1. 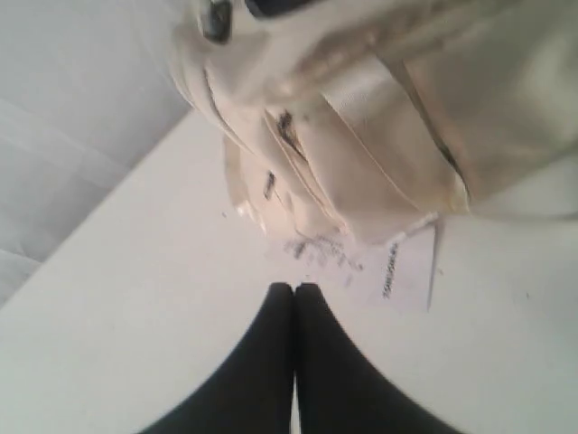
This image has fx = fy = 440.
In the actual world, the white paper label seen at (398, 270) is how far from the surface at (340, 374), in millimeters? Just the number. 258
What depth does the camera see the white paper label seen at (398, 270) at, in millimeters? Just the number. 322
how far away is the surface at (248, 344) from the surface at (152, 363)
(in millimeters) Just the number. 398
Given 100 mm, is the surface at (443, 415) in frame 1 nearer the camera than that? No
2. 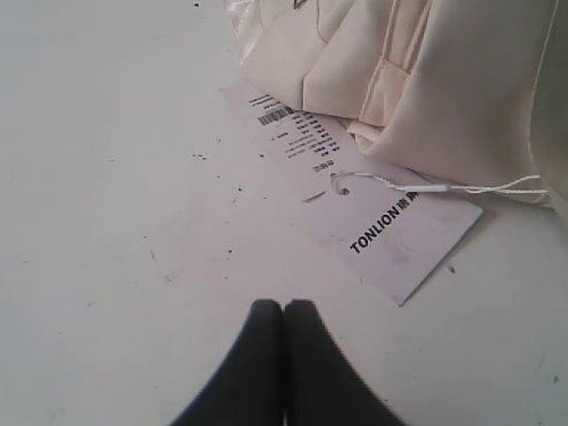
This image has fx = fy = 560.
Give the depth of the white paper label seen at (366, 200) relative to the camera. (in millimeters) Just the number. 266
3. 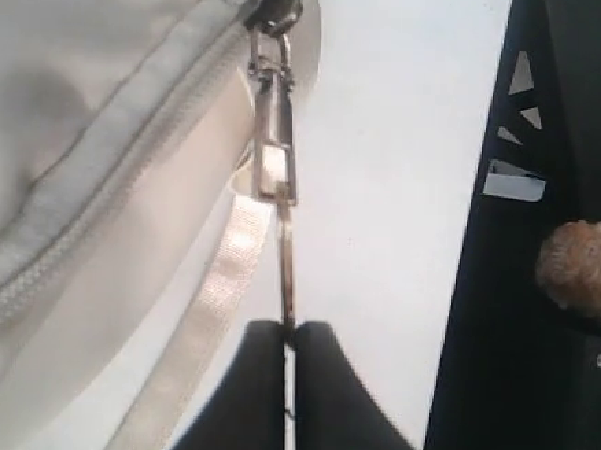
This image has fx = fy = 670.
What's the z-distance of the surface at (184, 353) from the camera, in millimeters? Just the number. 277
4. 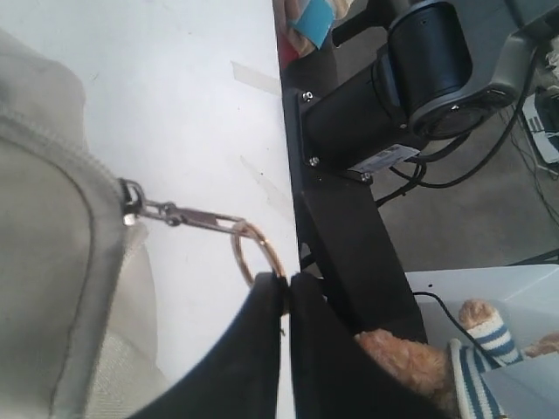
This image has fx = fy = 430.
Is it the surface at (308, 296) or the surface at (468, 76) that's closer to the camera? surface at (308, 296)
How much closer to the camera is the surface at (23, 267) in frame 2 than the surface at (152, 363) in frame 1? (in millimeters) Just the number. 187
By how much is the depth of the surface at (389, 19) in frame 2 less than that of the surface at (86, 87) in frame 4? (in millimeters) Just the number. 100
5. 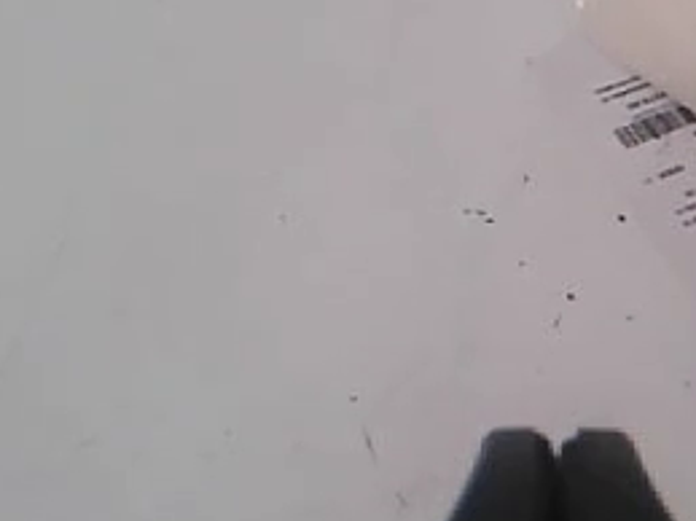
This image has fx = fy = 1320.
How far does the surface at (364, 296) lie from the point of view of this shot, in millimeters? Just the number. 292
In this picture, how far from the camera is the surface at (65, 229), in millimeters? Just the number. 326
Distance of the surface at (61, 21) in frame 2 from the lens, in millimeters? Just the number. 399
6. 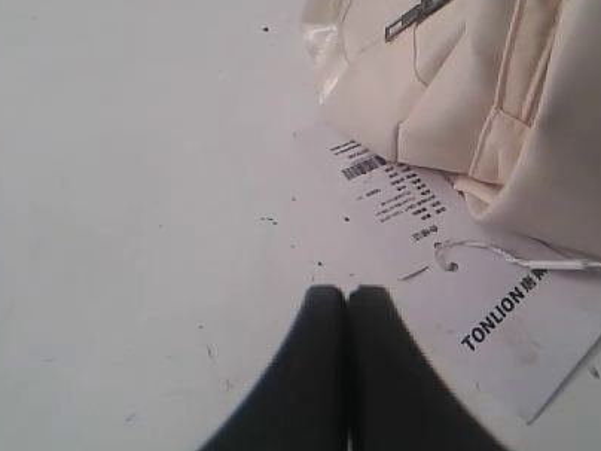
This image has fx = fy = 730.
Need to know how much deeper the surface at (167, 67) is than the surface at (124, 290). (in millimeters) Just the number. 117
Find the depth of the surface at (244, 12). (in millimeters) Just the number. 447
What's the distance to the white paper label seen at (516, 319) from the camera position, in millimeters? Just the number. 260
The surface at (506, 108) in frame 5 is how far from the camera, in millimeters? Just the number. 330
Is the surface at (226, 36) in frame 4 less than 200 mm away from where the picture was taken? No
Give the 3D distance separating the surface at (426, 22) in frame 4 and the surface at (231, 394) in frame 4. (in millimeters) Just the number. 342
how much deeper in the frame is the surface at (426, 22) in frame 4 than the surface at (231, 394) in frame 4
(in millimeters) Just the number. 275
